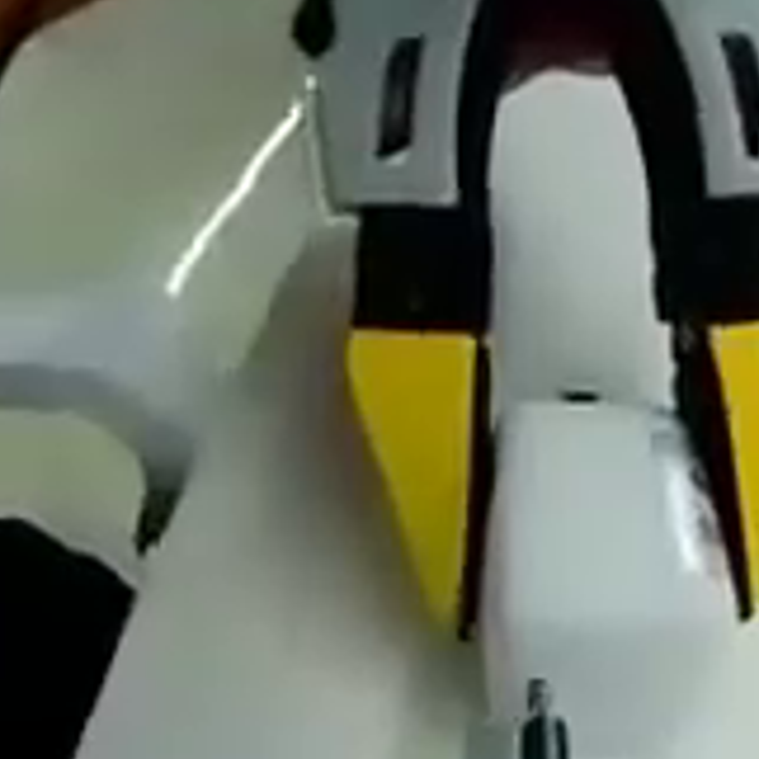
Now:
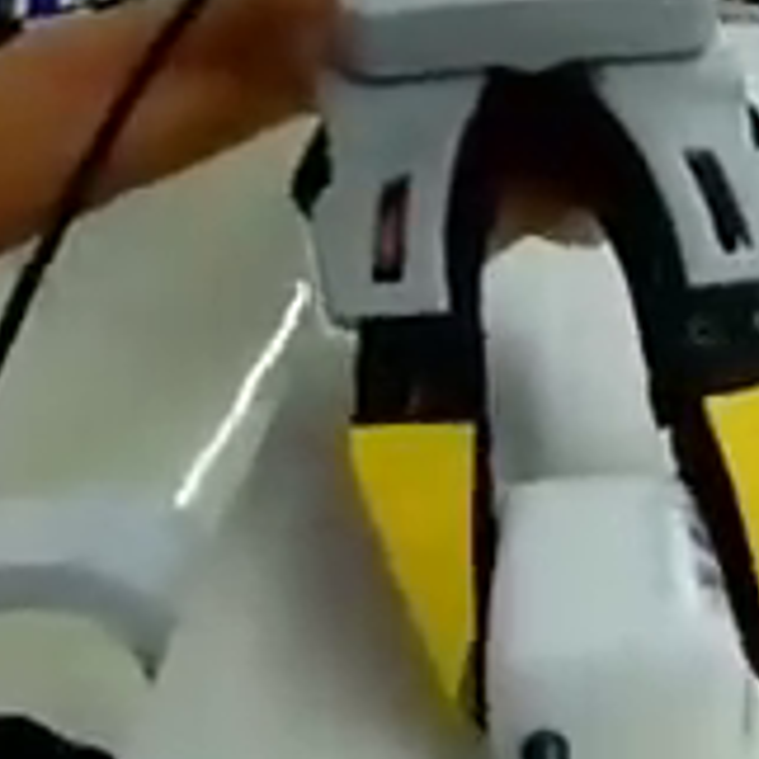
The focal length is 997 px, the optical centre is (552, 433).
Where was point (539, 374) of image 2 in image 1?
[562, 234]
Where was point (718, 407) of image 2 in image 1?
[723, 338]
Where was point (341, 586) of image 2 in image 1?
[342, 457]
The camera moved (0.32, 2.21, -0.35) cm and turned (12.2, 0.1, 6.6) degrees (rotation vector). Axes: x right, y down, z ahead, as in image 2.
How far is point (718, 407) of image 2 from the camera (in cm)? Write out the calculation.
In image 1: (723, 338)
Lens distortion: small
With the camera's turn undone = (723, 338) rotated by (-12.2, -0.1, -6.6) degrees = (721, 532)
Disparity in y = 532 − 407 = 125 px
Pixels from centre = 532 − 433 = 99 px
Depth = (focal length × move down − pixels from centre × move ahead) ÷ disparity = (997 × 2.21 − 99 × (-0.35)) ÷ 125 = (2203.37 − (-34.65)) ÷ 125 = 2238.02 ÷ 125 = 17.9 cm
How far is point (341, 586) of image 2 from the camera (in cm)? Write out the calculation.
In image 1: (342, 457)
Lens distortion: small
With the camera's turn undone = (342, 457) rotated by (-12.2, -0.1, -6.6) degrees = (350, 699)
Disparity in y = 699 − 586 = 113 px
Pixels from centre = 699 − 433 = 266 px
Depth = (focal length × move down − pixels from centre × move ahead) ÷ disparity = (997 × 2.21 − 266 × (-0.35)) ÷ 113 = (2203.37 − (-93.1)) ÷ 113 = 2296.47 ÷ 113 = 20.3 cm
